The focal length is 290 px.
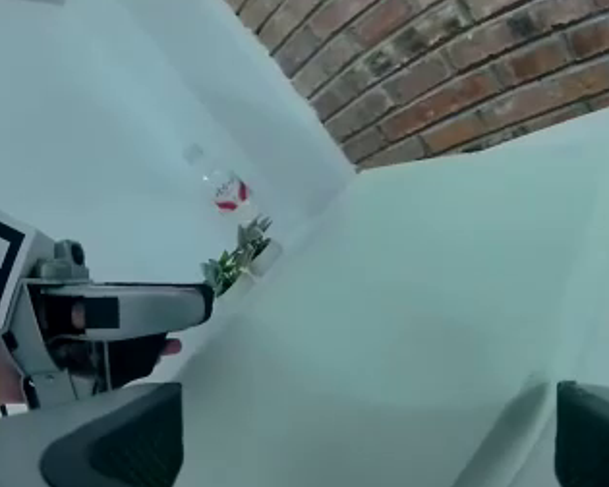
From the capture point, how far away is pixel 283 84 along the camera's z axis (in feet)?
1.924

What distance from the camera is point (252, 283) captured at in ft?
1.362

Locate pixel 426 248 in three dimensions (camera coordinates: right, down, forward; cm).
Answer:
(6.0, 0.2, 13.7)

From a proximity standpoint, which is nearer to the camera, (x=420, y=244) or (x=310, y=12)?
(x=420, y=244)

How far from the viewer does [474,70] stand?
0.392 metres

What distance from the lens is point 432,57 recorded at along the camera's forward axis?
415 mm

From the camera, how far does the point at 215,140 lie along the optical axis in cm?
49.6

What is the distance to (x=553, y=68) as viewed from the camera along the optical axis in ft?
1.038

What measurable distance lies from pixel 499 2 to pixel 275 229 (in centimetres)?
49.8

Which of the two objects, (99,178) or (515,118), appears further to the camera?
(99,178)

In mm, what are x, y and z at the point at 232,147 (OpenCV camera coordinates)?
(-126, -164, 498)

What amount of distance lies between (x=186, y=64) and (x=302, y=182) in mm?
305

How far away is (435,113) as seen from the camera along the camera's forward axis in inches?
18.82

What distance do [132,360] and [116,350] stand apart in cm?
1.6

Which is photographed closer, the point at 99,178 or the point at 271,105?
the point at 99,178

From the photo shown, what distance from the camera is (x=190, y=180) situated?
583 mm

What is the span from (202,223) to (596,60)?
0.747 m

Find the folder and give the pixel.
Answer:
[368,414]
